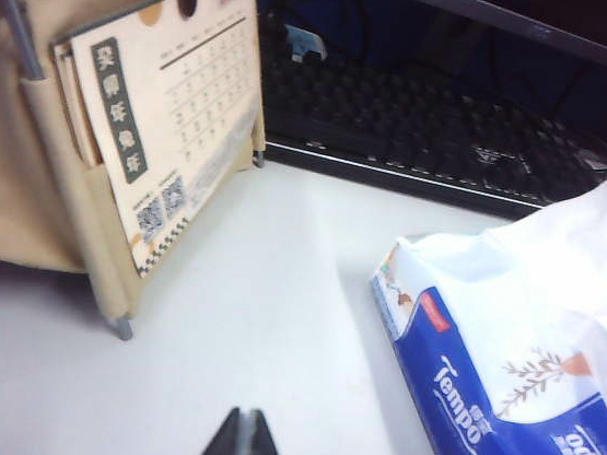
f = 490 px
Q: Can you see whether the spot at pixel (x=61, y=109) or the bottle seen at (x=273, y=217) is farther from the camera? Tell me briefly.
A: The camera can't see the bottle from here.
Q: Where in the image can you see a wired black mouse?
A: This image doesn't seem to have a wired black mouse in it.
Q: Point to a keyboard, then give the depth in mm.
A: (x=429, y=129), 444 mm
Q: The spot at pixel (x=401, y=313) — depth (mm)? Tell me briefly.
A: 288 mm or so.
